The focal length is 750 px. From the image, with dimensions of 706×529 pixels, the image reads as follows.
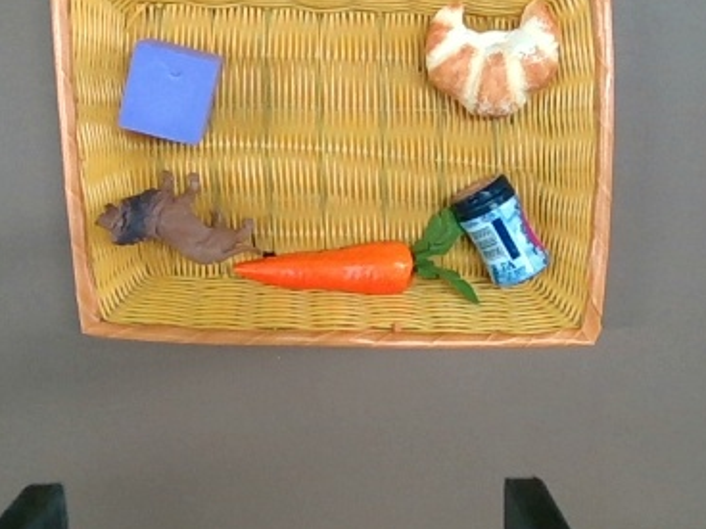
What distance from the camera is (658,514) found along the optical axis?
659 mm

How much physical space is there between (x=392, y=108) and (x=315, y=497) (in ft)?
1.101

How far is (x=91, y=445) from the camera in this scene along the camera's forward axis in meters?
0.636

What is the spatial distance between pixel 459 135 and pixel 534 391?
22.6cm

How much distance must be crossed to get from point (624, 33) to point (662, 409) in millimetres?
316

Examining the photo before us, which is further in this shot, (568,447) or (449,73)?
(568,447)

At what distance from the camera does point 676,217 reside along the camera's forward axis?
0.610m

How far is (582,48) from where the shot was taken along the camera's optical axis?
1.762ft

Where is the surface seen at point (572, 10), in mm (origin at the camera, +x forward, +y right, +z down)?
(534, 160, -186)

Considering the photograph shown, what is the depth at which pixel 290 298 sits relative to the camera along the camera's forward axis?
58.9 cm

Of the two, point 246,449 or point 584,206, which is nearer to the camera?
point 584,206

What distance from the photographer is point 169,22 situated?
0.563 metres

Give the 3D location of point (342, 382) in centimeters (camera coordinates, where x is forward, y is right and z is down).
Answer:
(63.0, -0.9, 9.8)

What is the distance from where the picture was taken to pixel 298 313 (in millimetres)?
577

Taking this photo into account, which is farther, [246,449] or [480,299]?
[246,449]

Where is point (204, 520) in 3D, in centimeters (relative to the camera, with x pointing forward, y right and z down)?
(64.9, -12.8, 22.0)

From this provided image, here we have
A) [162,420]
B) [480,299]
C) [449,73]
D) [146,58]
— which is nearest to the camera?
[146,58]

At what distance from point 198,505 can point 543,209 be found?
0.383 m

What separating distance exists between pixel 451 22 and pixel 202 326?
0.294m

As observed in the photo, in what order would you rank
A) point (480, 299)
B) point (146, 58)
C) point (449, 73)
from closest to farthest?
point (146, 58) < point (449, 73) < point (480, 299)

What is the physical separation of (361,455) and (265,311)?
0.160 metres

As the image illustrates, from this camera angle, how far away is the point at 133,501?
0.645 metres

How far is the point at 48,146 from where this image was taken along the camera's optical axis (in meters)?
0.591
